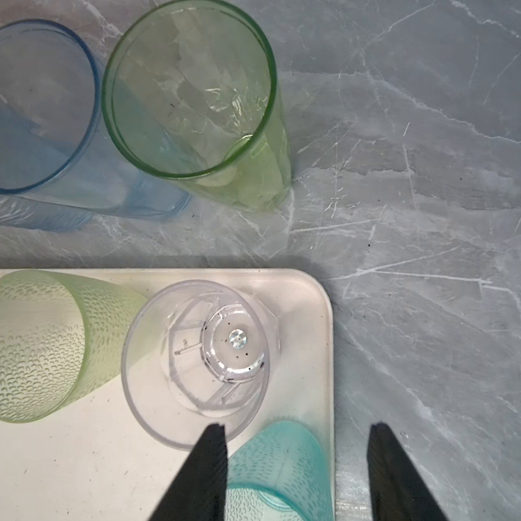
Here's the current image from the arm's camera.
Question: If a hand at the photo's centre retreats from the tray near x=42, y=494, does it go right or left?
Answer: right

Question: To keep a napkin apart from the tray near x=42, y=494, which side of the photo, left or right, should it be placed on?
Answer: right

